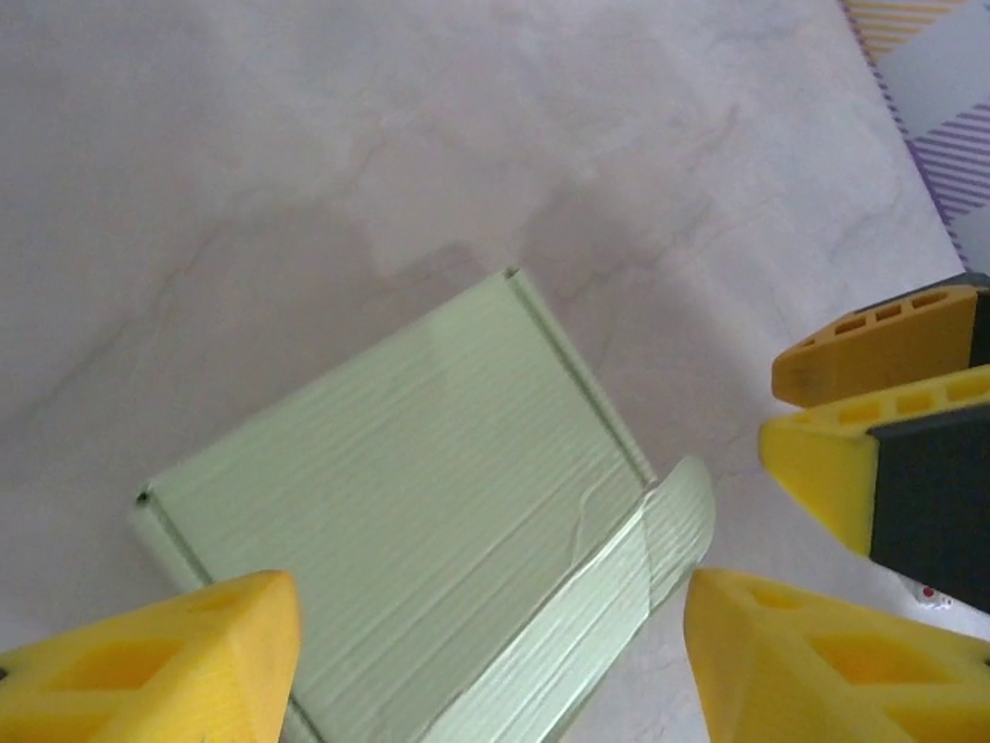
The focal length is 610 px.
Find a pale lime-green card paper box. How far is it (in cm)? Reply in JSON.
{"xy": [475, 530], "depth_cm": 19.5}
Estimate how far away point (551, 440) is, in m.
0.219
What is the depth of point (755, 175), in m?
0.410
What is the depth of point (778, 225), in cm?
40.8
